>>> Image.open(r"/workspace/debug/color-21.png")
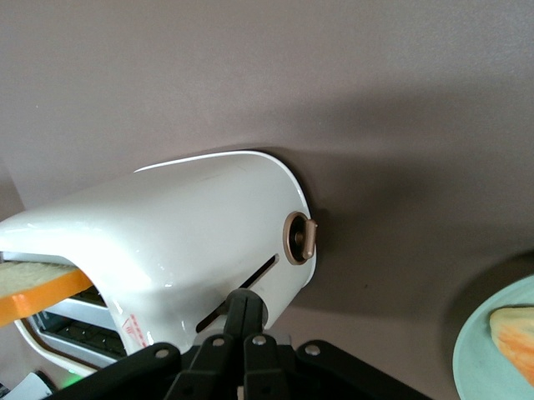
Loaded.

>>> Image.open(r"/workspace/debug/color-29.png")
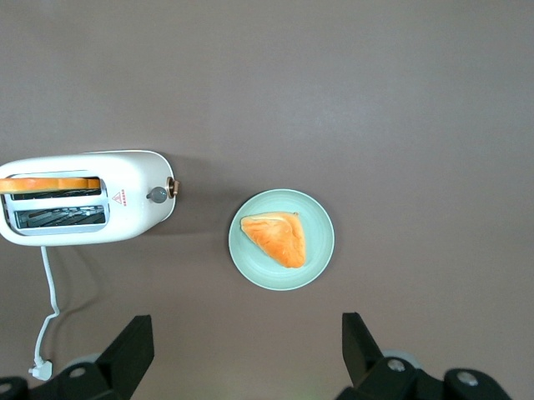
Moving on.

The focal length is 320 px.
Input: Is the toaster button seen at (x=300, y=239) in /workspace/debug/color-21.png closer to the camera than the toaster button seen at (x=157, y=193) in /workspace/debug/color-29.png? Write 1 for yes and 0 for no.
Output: 1
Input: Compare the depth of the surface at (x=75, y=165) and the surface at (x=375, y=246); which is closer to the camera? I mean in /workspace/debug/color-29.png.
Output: surface at (x=75, y=165)
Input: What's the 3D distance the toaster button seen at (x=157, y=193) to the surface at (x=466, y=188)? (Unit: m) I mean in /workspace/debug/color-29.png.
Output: 0.569
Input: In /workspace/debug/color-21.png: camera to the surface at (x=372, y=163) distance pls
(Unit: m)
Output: 0.239
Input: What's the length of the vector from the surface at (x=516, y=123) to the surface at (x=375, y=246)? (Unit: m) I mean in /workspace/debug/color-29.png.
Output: 0.353
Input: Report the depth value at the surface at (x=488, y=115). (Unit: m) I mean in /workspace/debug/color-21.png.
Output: 0.195
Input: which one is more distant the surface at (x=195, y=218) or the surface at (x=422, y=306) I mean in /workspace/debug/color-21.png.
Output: surface at (x=422, y=306)
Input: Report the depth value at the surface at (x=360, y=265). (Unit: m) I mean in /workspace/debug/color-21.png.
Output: 0.272
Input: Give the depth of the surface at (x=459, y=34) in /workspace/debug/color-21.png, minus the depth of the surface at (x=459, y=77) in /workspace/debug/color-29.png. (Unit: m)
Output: -0.401
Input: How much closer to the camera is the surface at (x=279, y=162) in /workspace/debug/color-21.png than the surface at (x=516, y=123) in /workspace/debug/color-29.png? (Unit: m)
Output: 0.346
